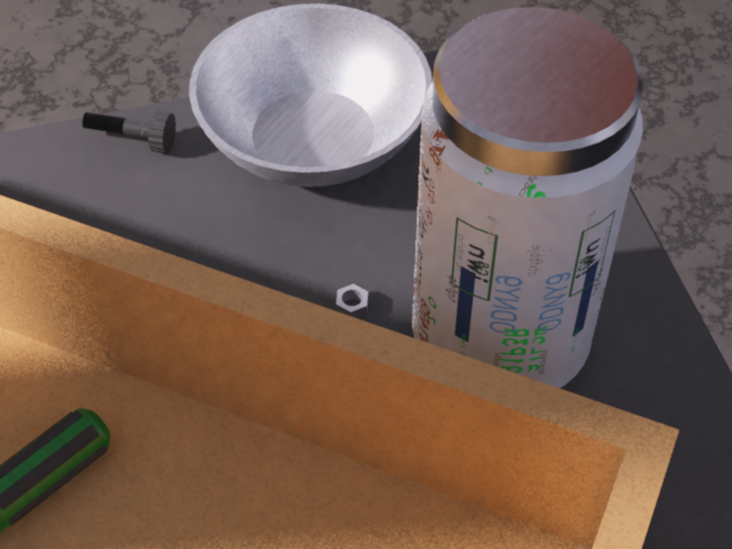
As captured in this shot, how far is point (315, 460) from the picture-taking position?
487mm

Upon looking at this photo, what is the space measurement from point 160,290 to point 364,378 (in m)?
0.08

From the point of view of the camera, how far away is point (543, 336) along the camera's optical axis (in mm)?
467

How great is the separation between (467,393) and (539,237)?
0.187 ft

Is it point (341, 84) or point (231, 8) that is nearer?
point (341, 84)

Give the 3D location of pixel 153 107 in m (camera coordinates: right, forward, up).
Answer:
(-0.102, 0.611, 0.081)

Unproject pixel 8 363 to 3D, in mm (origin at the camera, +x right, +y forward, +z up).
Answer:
(-145, 515, -36)

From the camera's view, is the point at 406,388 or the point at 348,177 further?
the point at 348,177

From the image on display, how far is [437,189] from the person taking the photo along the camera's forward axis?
429 millimetres

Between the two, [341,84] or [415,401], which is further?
[341,84]

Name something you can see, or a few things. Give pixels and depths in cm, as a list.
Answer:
- nut (351, 294): 53.6 cm
- bolt (151, 130): 57.8 cm

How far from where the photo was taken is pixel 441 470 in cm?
46.6

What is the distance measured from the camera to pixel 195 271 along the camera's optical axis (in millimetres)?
452

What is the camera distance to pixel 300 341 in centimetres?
43.9

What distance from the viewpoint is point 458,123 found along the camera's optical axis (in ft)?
1.31

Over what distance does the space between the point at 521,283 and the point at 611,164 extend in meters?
0.06

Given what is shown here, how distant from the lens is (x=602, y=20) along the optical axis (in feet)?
5.80

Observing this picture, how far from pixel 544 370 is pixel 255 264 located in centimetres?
13.9
